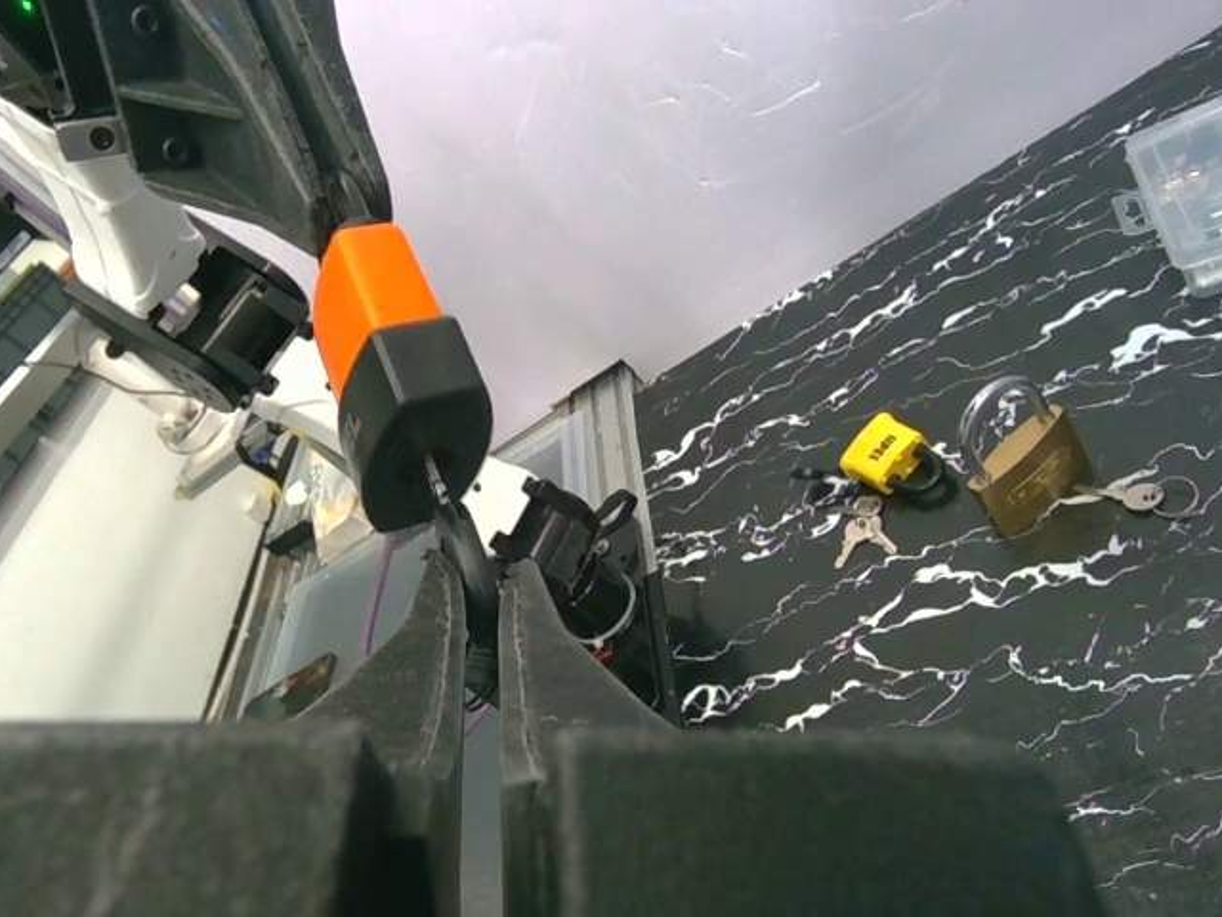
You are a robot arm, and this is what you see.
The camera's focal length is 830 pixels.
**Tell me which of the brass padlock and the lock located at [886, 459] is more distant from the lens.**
The lock

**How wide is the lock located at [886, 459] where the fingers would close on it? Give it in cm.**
5.9 cm

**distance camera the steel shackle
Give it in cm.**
45.9 cm

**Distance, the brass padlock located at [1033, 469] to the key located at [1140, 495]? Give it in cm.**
5.4 cm

